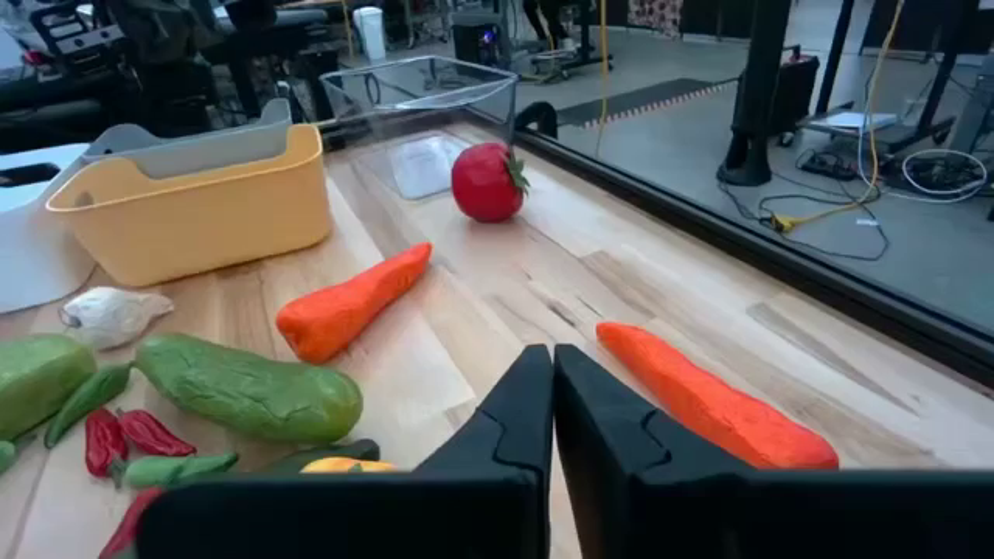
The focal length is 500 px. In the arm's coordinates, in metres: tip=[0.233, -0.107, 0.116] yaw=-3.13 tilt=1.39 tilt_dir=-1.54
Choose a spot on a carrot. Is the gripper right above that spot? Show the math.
Carrot: pixel (322, 319)
Going straight down, the gripper lands: below the picture
Error right in the picture ≈ -0.130 m
Error up in the picture ≈ 0.162 m
Picture right, in the arm's axes = (cos(yaw), sin(yaw)) = (cos(-3.13), sin(-3.13)) = (-1.000, -0.012)
Picture up, in the arm's axes = (-sin(yaw), cos(yaw)) = (0.012, -1.000)
Move = error right × picture right + error up × picture up = -0.130 × (-1.000, -0.012) + 0.162 × (0.012, -1.000) = (0.132, -0.160) m
New position = tip + move = (0.233, -0.107) + (0.132, -0.160) = (0.365, -0.267) m
Distance to move = √(0.132² + (-0.160)²) = 0.207 m
Lined up (within 0.02 m)? 0.207 ≥ 0.02, so no
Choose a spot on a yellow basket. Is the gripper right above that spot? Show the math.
Yellow basket: pixel (171, 227)
Going straight down, the gripper lands: below the picture
Error right in the picture ≈ -0.282 m
Error up in the picture ≈ 0.271 m
Picture right, in the arm's axes = (cos(yaw), sin(yaw)) = (cos(-3.13), sin(-3.13)) = (-1.000, -0.012)
Picture up, in the arm's axes = (-sin(yaw), cos(yaw)) = (0.012, -1.000)
Move = error right × picture right + error up × picture up = -0.282 × (-1.000, -0.012) + 0.271 × (0.012, -1.000) = (0.285, -0.268) m
New position = tip + move = (0.233, -0.107) + (0.285, -0.268) = (0.518, -0.375) m
Distance to move = √(0.285² + (-0.268)²) = 0.391 m
Lined up (within 0.02 m)? 0.391 ≥ 0.02, so no
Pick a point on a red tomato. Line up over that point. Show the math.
Red tomato: pixel (488, 179)
Going straight down, the gripper lands: below the picture
Error right in the picture ≈ -0.034 m
Error up in the picture ≈ 0.331 m
Picture right, in the arm's axes = (cos(yaw), sin(yaw)) = (cos(-3.13), sin(-3.13)) = (-1.000, -0.012)
Picture up, in the arm's axes = (-sin(yaw), cos(yaw)) = (0.012, -1.000)
Move = error right × picture right + error up × picture up = -0.034 × (-1.000, -0.012) + 0.331 × (0.012, -1.000) = (0.038, -0.331) m
New position = tip + move = (0.233, -0.107) + (0.038, -0.331) = (0.271, -0.438) m
Distance to move = √(0.038² + (-0.331)²) = 0.333 m
Lined up to begin with (within 0.02 m)? 0.333 ≥ 0.02, so no
